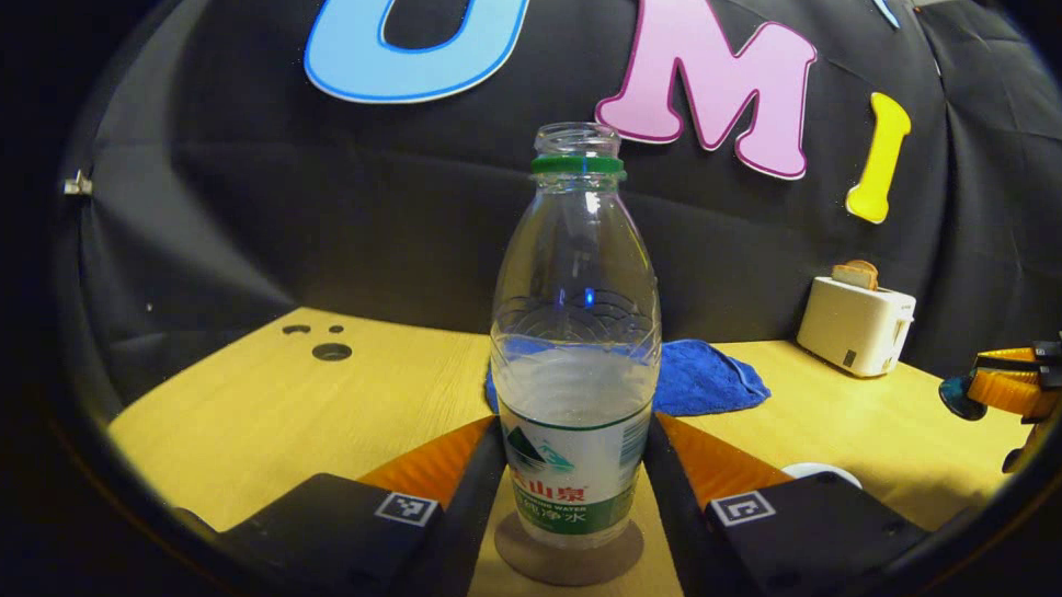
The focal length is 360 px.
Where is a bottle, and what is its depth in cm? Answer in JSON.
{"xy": [578, 348], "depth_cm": 9.9}
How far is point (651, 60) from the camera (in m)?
0.391
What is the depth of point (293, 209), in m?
0.389
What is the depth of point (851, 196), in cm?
53.0
